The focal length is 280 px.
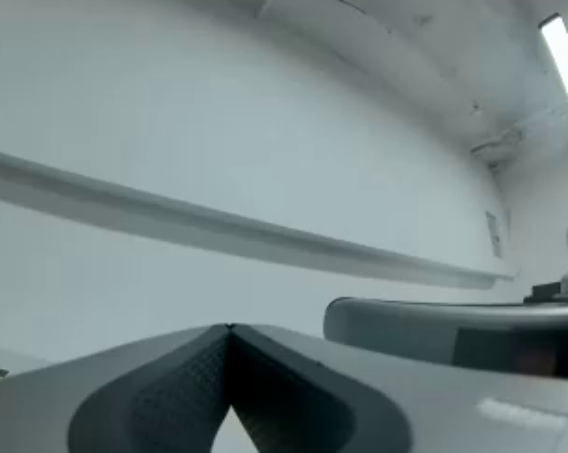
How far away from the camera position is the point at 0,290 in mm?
720

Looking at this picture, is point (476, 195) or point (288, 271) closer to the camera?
point (288, 271)

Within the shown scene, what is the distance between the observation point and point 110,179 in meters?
0.946

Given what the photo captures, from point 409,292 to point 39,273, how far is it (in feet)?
7.090

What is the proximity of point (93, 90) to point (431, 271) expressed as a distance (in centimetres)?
255.5

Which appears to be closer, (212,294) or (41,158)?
(41,158)

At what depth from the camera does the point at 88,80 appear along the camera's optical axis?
956 mm

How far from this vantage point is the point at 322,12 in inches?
69.91

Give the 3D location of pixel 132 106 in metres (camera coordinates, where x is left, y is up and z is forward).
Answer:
(0.668, 0.532, 1.054)

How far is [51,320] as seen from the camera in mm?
809

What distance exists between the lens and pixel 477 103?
251.9 cm

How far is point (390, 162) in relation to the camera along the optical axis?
2020mm

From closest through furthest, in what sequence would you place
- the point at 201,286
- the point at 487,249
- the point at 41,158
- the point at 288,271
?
the point at 41,158 < the point at 201,286 < the point at 288,271 < the point at 487,249

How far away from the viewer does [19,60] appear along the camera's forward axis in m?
0.776

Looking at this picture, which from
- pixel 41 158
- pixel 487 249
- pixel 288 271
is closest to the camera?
pixel 41 158

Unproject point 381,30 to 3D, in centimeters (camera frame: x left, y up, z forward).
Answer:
(-83.5, 152.5, 190.1)

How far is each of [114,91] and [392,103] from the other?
226.9 cm

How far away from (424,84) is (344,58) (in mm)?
851

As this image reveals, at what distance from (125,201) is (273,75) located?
1.191 metres

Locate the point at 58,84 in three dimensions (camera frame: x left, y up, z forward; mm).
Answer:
(970, 609, 874)

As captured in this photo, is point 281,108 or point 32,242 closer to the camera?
point 32,242

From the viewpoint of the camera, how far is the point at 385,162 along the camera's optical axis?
1978 millimetres

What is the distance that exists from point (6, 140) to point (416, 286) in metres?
2.551
